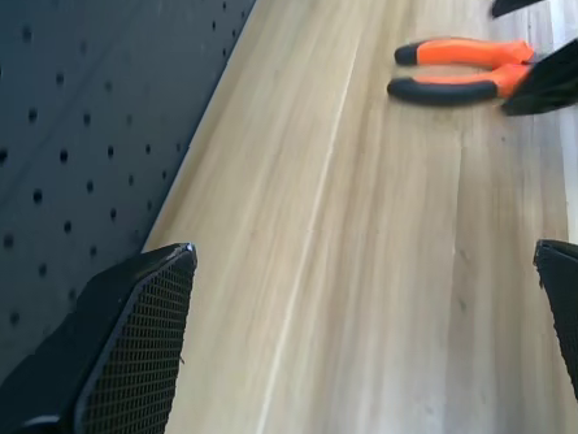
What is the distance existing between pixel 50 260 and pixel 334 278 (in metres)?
0.136

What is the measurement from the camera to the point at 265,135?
13.44 inches

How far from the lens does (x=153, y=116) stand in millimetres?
304

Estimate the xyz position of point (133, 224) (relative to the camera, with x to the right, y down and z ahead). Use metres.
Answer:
(-0.086, 0.004, 0.293)

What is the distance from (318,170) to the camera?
315 millimetres

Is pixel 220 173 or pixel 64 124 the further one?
pixel 220 173

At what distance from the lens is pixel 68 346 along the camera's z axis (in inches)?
2.64

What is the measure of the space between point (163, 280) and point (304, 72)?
306 mm

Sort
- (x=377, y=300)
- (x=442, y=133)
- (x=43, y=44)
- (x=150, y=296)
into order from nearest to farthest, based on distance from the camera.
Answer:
(x=150, y=296)
(x=43, y=44)
(x=377, y=300)
(x=442, y=133)

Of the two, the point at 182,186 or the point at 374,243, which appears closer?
the point at 374,243

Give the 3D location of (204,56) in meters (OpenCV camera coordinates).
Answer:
(-0.058, -0.111, 0.356)

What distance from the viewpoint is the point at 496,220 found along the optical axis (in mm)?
268

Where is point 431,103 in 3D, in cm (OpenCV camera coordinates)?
(9.1, -7.3, 32.0)

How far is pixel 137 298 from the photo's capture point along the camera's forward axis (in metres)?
0.076

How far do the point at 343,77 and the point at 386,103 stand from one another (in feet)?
0.138

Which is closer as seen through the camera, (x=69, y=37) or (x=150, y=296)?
(x=150, y=296)

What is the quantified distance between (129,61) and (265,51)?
0.464 ft

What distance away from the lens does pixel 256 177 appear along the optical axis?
0.323m

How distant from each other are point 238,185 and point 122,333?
25.5 cm

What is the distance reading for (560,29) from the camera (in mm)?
339

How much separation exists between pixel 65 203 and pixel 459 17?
0.974ft

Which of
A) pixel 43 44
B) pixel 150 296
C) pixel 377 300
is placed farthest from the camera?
pixel 377 300

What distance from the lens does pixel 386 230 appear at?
0.281 m
